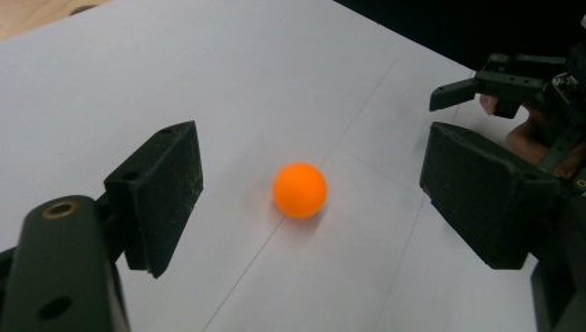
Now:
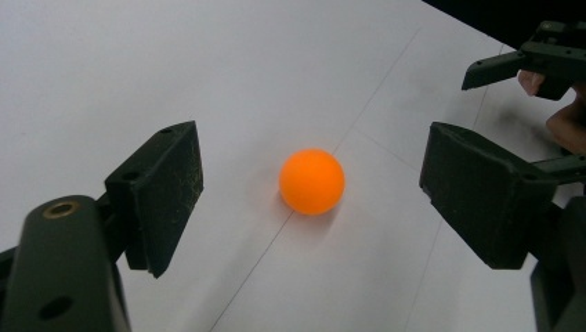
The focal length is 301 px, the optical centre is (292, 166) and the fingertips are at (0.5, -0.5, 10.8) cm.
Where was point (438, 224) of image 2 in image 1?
[412, 228]
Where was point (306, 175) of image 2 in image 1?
[294, 183]
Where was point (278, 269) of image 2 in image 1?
[271, 265]
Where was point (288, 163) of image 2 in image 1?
[279, 174]
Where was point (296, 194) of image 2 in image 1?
[287, 200]
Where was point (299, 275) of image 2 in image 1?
[289, 271]
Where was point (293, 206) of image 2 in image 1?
[285, 211]
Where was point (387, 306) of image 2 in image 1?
[366, 298]
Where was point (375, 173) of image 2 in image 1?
[356, 184]
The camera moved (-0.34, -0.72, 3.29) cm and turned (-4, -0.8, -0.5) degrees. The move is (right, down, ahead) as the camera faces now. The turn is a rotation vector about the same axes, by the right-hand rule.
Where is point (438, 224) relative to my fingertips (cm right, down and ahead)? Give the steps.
Match in image 1: (412, 228)
Lens distortion: small
With the camera's turn undone = (412, 228) rotated by (4, 0.8, 0.5) degrees = (415, 208)
Disparity in x = 415 - 438 = -23 px
Pixels from centre = 415 - 292 = 123 px
Depth = (focal length * move right - pixels from centre * move ahead) / disparity = (301 * (-0.34) - 123 * 3.29) / (-23) = (-102.34 - 404.67) / (-23) = -507.01 / (-23) = 22.0 cm
Right of the camera = (x - centre x) * depth / focal length = (438 - 292) * 22.0 / 301 = 10.7 cm
Down from the camera = (y - centre y) * depth / focal length = (224 - 166) * 22.0 / 301 = 4.2 cm
From the fingertips = (right, down, depth) - fingertips = (10.7, 4.2, 22.0) - (0.5, -0.5, 10.8) = (10.2, 4.7, 11.2) cm
Between the fingers? no
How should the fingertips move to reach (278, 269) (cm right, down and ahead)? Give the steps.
Match in image 1: (271, 265)
Lens distortion: small
With the camera's turn undone = (271, 265) rotated by (4, 0.8, 0.5) degrees = (275, 242)
Disparity in y = 242 - 269 = -27 px
Pixels from centre = 242 - 166 = 76 px
Depth = (focal length * move down - pixels from centre * move ahead) / disparity = (301 * (-0.72) - 76 * 3.29) / (-27) = (-216.72 - 250.04) / (-27) = -466.76 / (-27) = 17.3 cm
Right of the camera = (x - centre x) * depth / focal length = (278 - 292) * 17.3 / 301 = -0.8 cm
Down from the camera = (y - centre y) * depth / focal length = (269 - 166) * 17.3 / 301 = 5.9 cm
From the fingertips = (right, down, depth) - fingertips = (-0.8, 5.9, 17.3) - (0.5, -0.5, 10.8) = (-1.3, 6.4, 6.5) cm
Between the fingers? no
